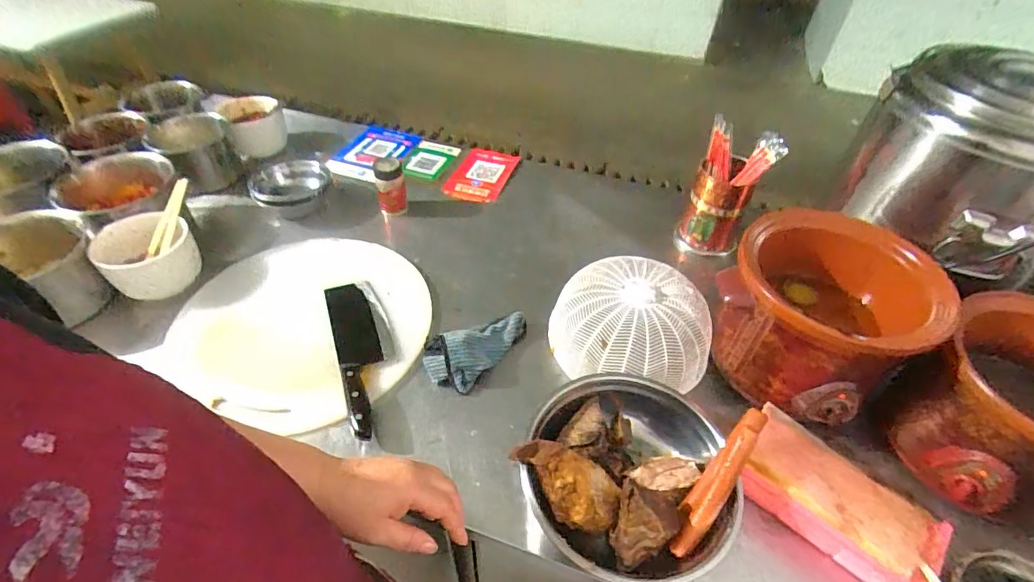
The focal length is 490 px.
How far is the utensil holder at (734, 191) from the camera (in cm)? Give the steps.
Edge pixels: (765, 131), (720, 255)
Real size ≈ 24.0 cm
Size in the image = √((765 - 720)² + (255 - 131)²) = 132 px
Distance from the camera = focal length × real size / size in the image = 490 × 24.0 / 132 = 89.1 cm
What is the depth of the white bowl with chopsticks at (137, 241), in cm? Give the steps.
Edge pixels: (86, 250), (188, 185)
Real size ≈ 20.0 cm
Size in the image = √((188 - 86)² + (250 - 185)²) = 121 px
Distance from the camera = focal length × real size / size in the image = 490 × 20.0 / 121 = 81.0 cm
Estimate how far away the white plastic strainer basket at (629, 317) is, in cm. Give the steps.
Edge pixels: (547, 330), (713, 330)
Real size ≈ 24.8 cm
Size in the image = 713 - 547 = 166 px
Distance from the camera = focal length × real size / size in the image = 490 × 24.8 / 166 = 73.2 cm
